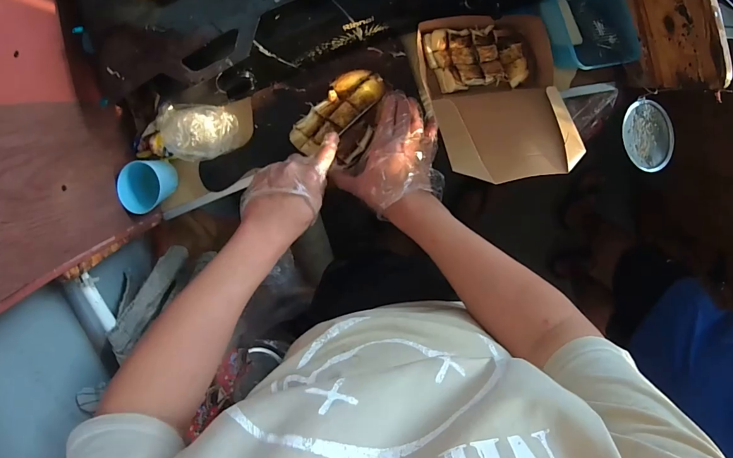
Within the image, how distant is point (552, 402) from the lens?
0.201 meters

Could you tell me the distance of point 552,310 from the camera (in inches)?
13.29

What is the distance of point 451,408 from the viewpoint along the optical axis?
247 millimetres

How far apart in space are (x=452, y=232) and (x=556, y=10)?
35.0 centimetres

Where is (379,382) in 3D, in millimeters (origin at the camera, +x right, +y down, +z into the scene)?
(9, 109, 262)

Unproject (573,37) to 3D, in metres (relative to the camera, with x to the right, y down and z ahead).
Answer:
(0.313, -0.304, 0.487)

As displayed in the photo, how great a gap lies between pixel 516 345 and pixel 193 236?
2.187ft

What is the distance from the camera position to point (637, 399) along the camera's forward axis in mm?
210

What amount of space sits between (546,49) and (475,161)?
22.6 cm

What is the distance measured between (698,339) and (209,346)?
0.883m

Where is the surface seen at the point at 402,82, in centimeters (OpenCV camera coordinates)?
(5.1, -21.1, 53.1)

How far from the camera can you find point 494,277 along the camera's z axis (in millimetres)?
379

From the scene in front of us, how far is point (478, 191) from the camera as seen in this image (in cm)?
123.4

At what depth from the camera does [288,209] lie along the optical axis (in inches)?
16.78

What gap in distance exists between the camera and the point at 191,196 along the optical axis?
0.576m

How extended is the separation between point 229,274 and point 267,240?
0.057 metres

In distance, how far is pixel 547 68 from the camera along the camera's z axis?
19.04 inches
